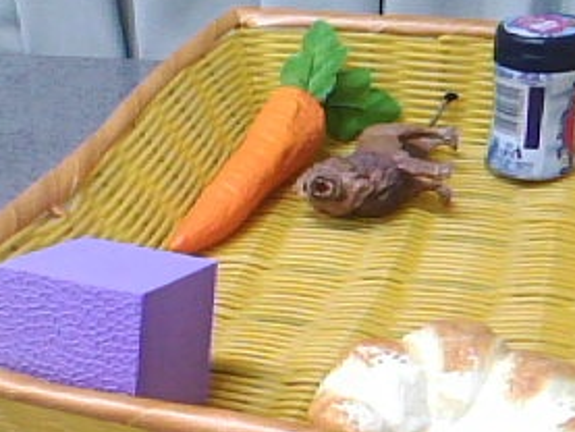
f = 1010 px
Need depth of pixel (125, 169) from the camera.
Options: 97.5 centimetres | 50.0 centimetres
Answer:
50.0 centimetres
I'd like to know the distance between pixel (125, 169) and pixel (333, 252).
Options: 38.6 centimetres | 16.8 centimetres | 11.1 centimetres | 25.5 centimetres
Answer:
11.1 centimetres
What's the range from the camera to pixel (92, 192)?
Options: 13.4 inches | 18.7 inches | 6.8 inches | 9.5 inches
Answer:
18.7 inches
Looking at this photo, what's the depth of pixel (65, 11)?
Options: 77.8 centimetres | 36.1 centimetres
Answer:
77.8 centimetres
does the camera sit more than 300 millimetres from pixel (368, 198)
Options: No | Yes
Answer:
Yes
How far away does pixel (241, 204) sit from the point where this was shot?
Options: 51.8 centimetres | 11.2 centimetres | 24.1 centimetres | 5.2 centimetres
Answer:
51.8 centimetres
